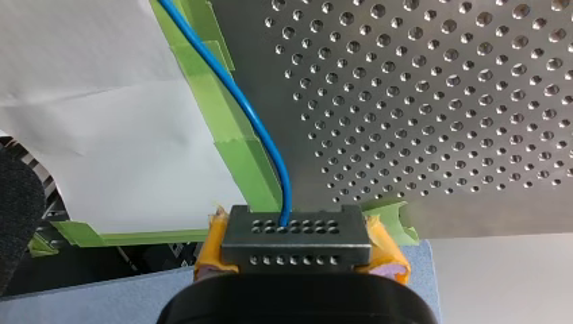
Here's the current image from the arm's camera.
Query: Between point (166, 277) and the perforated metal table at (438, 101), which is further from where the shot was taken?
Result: Point (166, 277).
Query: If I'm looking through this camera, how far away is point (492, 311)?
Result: Roughly 48.4 centimeters.
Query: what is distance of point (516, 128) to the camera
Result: Roughly 29.9 centimeters.
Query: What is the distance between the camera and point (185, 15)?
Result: Roughly 28.5 centimeters.
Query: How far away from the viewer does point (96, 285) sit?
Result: Roughly 50.1 centimeters.
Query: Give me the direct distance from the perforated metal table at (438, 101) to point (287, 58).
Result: Roughly 11.4 centimeters.
